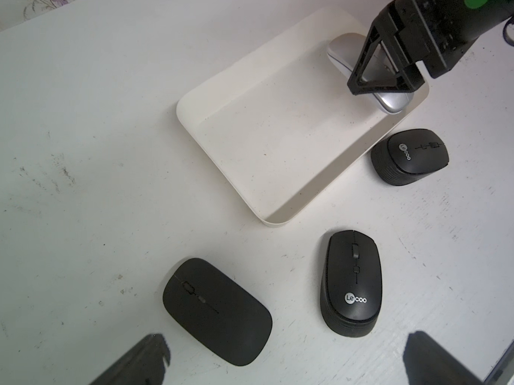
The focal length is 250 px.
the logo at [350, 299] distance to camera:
23.8cm
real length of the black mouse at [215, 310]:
11.0cm
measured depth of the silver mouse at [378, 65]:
24.6cm
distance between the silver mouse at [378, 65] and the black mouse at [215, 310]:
27.2cm
